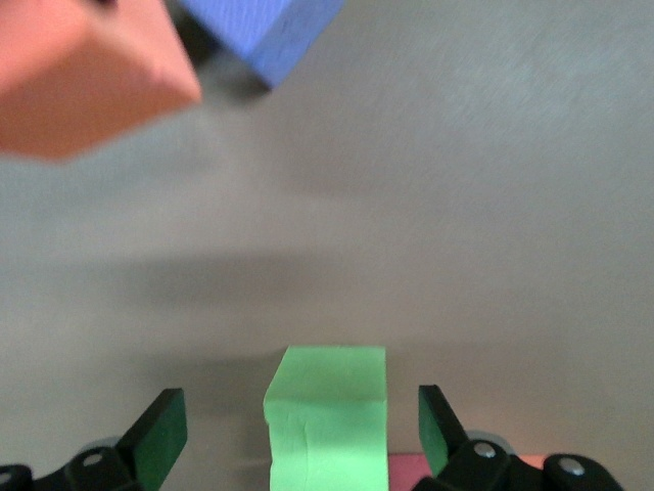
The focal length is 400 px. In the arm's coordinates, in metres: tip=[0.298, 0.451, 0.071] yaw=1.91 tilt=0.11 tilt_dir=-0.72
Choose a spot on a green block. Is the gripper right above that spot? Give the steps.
Green block: at (327, 415)
Going straight down, the gripper lands at: (322, 323)
Offset right in the picture ~ 0.008 m
Offset up in the picture ~ -0.022 m
Picture right, in the arm's axes = (cos(yaw), sin(yaw)) = (cos(1.91), sin(1.91)) = (-0.333, 0.943)
Picture up, in the arm's axes = (-sin(yaw), cos(yaw)) = (-0.943, -0.333)
Move = offset right * picture right + offset up * picture up = 0.008 * (-0.333, 0.943) + (-0.022) * (-0.943, -0.333) = (0.018, 0.015) m
Goal = tip + move = (0.298, 0.451) + (0.018, 0.015) = (0.316, 0.466) m
Distance to move = sqrt(0.018**2 + 0.015**2) = 0.023 m
Lined up (within 0.02 m)? 0.023 >= 0.02, so no
